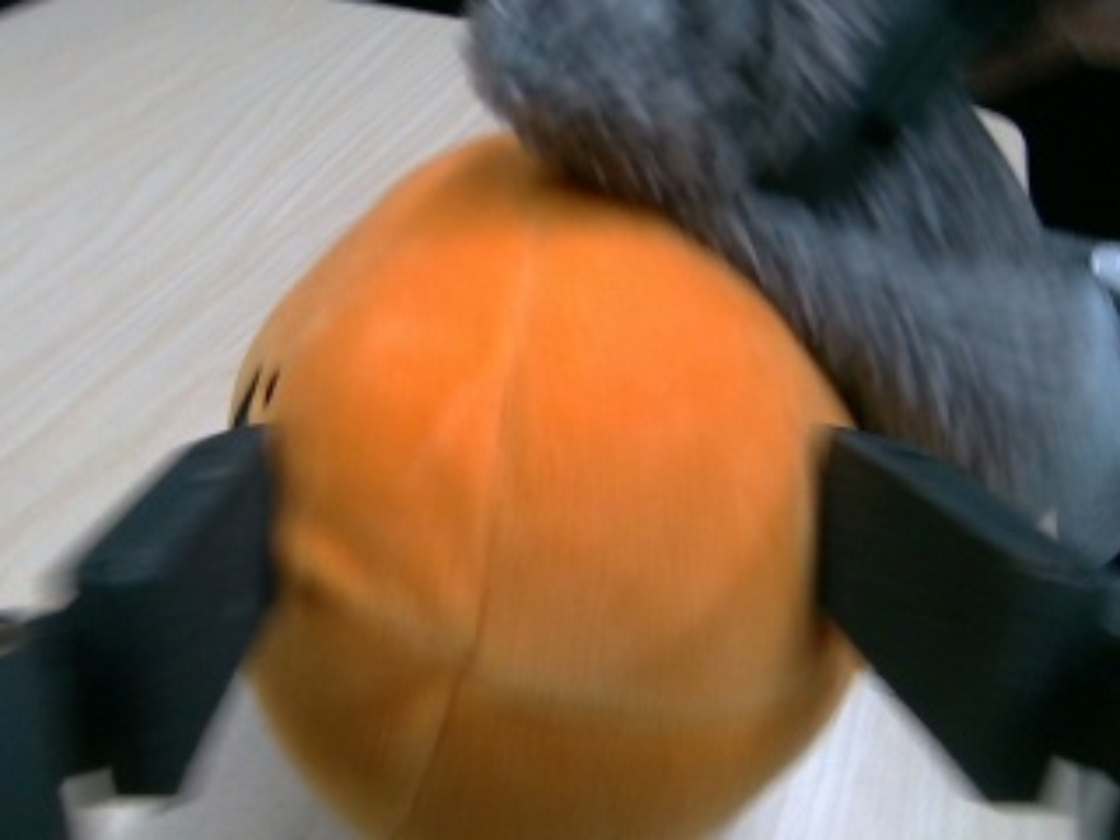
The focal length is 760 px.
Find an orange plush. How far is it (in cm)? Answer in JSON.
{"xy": [551, 666], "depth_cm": 7.8}
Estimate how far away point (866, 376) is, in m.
0.108
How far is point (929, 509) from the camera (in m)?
0.072
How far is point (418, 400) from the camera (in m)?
0.081
